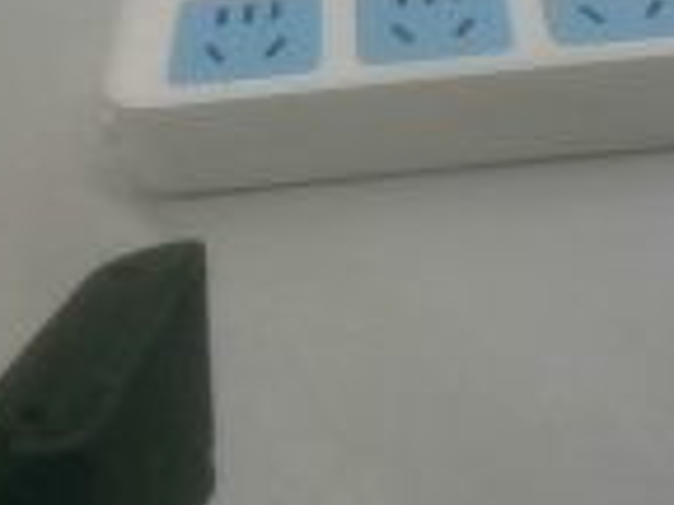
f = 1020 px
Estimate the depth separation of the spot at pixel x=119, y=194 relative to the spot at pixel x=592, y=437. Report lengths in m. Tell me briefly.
Approximately 0.061 metres.
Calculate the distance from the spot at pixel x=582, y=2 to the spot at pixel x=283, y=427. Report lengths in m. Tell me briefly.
approx 0.115 metres
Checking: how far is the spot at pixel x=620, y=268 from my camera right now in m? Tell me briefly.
About 0.212 metres from the camera.
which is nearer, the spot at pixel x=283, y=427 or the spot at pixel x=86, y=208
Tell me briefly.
Going with the spot at pixel x=283, y=427.
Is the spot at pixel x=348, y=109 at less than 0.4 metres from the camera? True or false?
true
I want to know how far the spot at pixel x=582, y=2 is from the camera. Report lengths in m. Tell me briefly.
It's 0.226 metres away.
